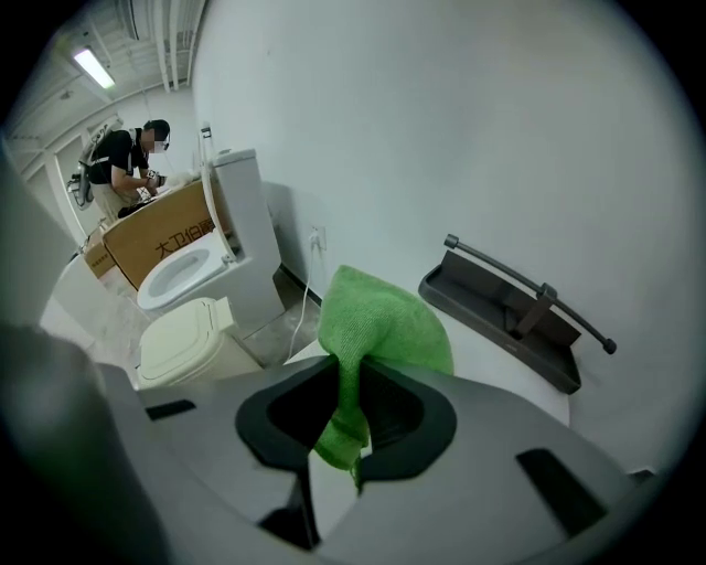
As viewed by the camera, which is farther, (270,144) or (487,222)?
(270,144)

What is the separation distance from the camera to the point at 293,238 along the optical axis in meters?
0.662

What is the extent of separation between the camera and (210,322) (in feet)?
1.031

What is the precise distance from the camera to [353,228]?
0.389 meters

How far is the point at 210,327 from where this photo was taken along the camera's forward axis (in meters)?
0.306

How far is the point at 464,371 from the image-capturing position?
0.148 metres

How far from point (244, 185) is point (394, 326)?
1.725 feet

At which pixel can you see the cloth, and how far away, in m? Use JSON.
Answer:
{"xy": [382, 321], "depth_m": 0.104}

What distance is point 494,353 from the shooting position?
154mm

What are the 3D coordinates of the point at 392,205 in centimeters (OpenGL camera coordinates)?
(7.1, 13.0, -28.3)

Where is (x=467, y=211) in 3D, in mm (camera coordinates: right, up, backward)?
(160, 93, -197)

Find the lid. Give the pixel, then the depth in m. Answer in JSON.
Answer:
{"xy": [491, 354], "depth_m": 0.154}

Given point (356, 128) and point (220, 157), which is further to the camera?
point (220, 157)

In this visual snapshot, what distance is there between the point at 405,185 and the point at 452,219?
0.092 m

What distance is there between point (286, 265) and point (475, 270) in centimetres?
89.4

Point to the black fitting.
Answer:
(510, 306)

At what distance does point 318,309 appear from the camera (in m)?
0.837

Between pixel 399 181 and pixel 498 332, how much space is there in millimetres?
260

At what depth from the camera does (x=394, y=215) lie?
0.292m

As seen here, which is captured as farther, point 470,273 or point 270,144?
point 270,144
